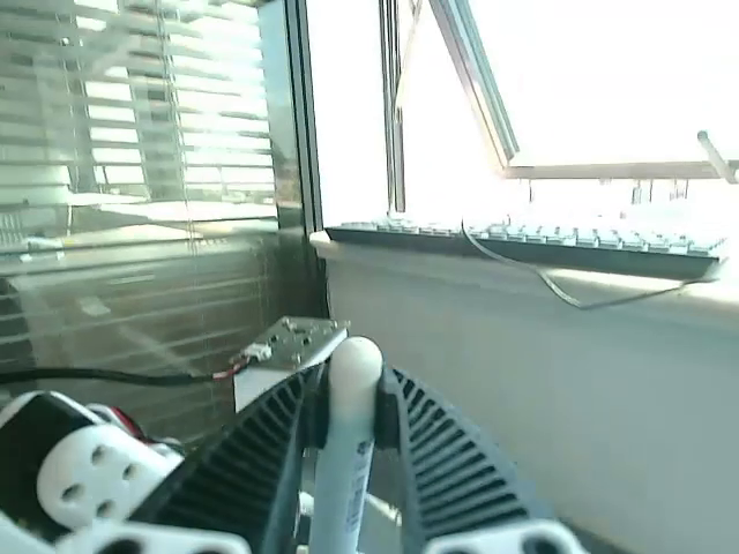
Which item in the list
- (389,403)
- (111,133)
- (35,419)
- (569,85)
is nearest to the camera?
(389,403)

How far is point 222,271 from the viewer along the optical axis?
2.405 feet

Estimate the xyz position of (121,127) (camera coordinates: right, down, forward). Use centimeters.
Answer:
(-31.3, -17.9, 62.5)

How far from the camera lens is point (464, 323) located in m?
0.615

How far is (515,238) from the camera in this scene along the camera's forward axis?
1.627ft

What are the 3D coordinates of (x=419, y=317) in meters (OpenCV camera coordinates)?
(0.048, 0.053, 0.674)

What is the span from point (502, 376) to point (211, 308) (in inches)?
15.95

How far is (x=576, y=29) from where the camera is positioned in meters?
0.794

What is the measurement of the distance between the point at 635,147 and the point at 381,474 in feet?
2.185

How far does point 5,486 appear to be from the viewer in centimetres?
13.3

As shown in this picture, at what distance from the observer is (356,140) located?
0.812 m

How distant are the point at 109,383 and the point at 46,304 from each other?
0.402 ft

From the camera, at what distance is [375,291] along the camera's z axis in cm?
73.0

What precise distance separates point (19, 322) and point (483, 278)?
514 mm

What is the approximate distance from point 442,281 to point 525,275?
0.144m

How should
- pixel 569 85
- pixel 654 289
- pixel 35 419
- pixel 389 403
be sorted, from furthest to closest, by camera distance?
1. pixel 569 85
2. pixel 654 289
3. pixel 35 419
4. pixel 389 403

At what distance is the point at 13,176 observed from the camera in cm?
55.5

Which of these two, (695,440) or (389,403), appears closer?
(389,403)

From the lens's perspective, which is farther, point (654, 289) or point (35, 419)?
point (654, 289)

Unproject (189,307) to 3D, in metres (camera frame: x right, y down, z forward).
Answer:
(-0.262, 0.041, 0.707)

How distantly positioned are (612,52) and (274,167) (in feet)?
1.761

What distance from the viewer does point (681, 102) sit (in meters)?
0.773

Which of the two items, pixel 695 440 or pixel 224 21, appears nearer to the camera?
pixel 695 440
